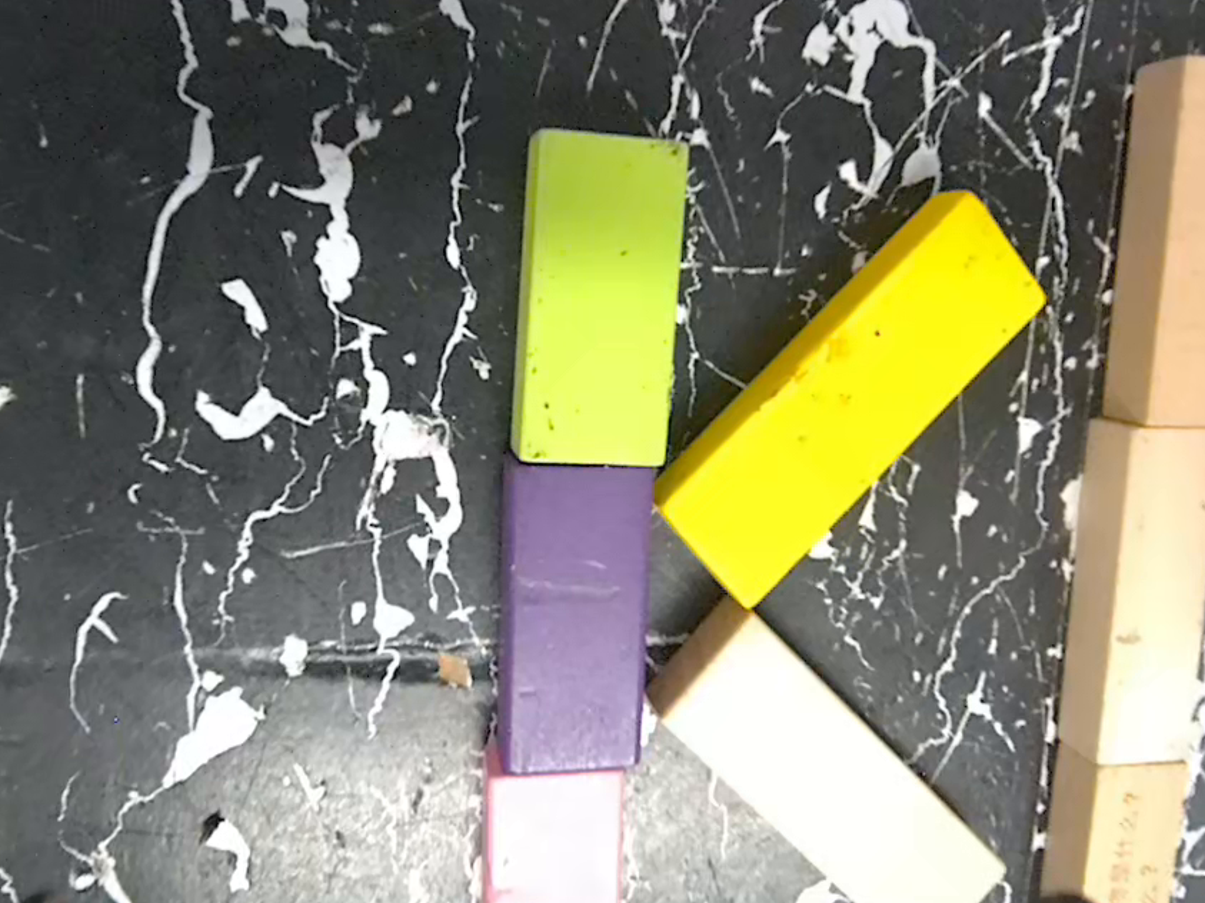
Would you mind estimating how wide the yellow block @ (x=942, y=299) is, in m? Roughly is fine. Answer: 0.03 m
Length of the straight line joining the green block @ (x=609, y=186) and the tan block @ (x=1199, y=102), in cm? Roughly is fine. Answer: 13 cm
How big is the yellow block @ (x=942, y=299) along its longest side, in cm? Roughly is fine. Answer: 9 cm
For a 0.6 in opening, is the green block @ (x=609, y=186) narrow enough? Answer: No
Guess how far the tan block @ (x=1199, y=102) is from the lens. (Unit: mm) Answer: 207 mm
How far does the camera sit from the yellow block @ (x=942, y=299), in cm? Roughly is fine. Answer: 20 cm
